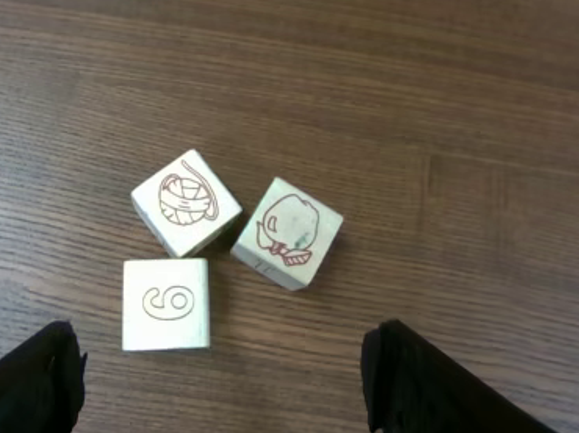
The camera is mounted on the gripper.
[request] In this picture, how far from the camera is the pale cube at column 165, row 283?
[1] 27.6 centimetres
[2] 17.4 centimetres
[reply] 2
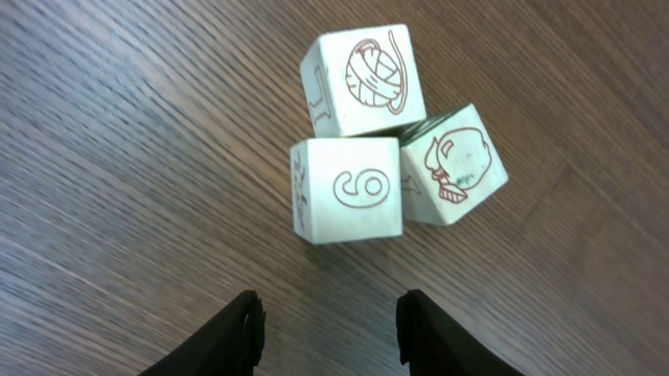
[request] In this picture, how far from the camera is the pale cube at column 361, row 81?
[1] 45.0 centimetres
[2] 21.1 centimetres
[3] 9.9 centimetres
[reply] 3
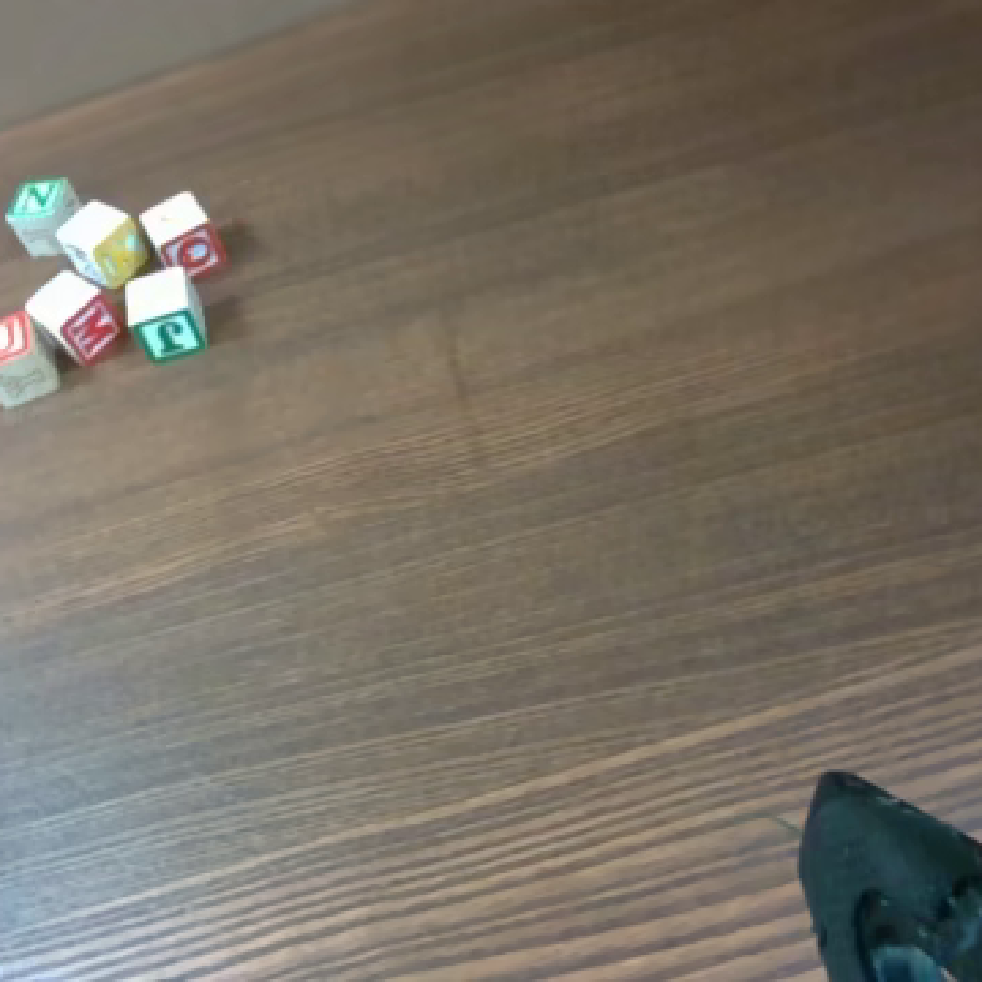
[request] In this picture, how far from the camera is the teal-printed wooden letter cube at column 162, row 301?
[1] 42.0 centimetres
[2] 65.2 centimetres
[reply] 1
